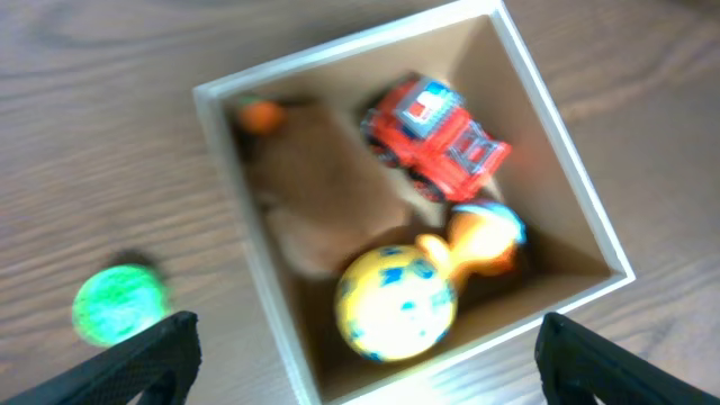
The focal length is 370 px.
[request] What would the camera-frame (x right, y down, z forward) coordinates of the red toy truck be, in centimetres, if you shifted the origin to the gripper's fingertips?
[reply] 4.2, -7.7, 14.4
